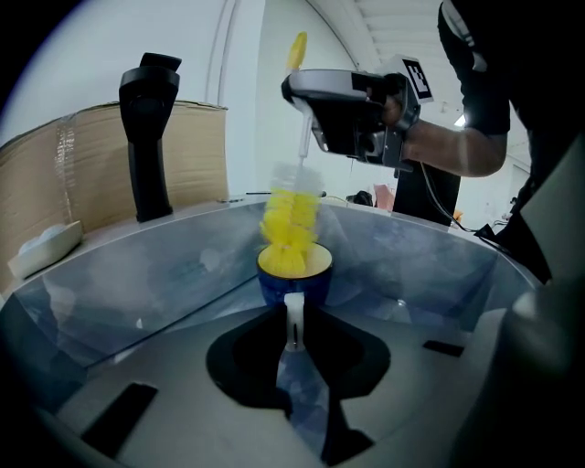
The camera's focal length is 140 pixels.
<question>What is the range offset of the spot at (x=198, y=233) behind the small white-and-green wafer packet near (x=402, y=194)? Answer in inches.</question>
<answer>Not in view</answer>
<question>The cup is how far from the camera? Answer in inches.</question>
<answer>4.4 inches</answer>
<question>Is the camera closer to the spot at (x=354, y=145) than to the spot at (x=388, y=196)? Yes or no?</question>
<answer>Yes</answer>
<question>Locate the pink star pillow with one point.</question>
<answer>No pink star pillow in this image</answer>
